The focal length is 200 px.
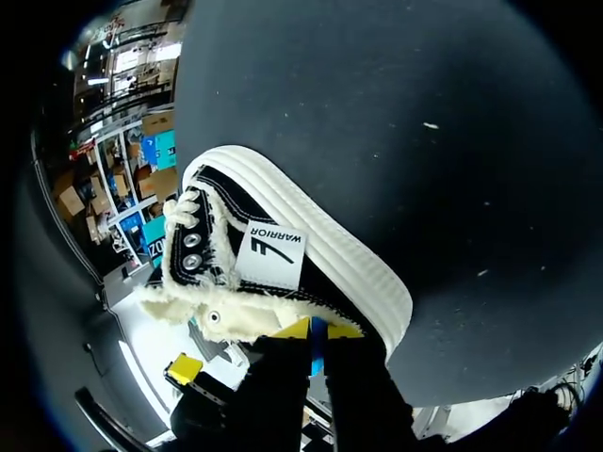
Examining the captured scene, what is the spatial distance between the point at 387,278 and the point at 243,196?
4.24 inches

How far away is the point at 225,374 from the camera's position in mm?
2172

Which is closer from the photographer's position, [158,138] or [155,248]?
[155,248]

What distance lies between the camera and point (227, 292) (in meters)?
0.087

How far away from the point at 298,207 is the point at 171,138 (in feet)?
4.625

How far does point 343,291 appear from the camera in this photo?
10.4 centimetres

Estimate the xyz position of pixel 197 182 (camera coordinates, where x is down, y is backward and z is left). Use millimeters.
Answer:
(-47, -137, 96)

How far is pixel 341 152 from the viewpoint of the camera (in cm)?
10.4

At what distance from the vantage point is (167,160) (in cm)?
103.5

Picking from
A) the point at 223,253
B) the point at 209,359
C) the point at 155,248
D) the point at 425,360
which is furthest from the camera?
the point at 209,359

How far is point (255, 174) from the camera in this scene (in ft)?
0.439

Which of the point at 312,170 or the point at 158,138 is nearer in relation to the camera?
the point at 312,170

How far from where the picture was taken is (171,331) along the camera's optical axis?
2444 mm

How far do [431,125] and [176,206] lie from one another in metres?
0.170

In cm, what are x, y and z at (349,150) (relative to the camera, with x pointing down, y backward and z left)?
(-5.0, -10.0, -1.9)

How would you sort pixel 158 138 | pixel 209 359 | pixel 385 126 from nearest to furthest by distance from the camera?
pixel 385 126, pixel 158 138, pixel 209 359

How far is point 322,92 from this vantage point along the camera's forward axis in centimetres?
9.1

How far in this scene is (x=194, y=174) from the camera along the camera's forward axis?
0.144m

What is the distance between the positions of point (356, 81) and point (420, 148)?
0.158ft

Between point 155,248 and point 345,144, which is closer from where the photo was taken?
point 345,144

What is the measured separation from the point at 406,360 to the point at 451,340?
5.5 cm

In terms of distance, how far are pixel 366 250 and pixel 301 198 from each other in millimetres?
56

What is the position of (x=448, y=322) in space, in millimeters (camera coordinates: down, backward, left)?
(53, -98, -87)
